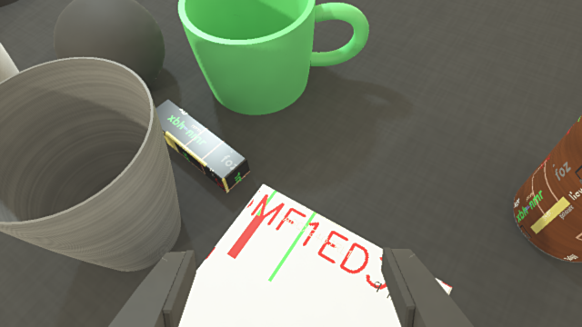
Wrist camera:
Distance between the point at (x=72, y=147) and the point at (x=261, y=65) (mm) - 115 mm
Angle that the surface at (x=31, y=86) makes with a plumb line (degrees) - 5 degrees
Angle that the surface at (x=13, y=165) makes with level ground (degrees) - 82 degrees
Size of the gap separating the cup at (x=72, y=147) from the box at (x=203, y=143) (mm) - 22 mm
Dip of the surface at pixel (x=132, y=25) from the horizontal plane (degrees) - 50 degrees
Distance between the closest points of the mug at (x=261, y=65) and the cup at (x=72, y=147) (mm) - 59 mm
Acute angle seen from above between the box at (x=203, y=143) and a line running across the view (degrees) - 42 degrees
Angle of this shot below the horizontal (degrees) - 57 degrees
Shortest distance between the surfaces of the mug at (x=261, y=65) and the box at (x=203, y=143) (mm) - 25 mm
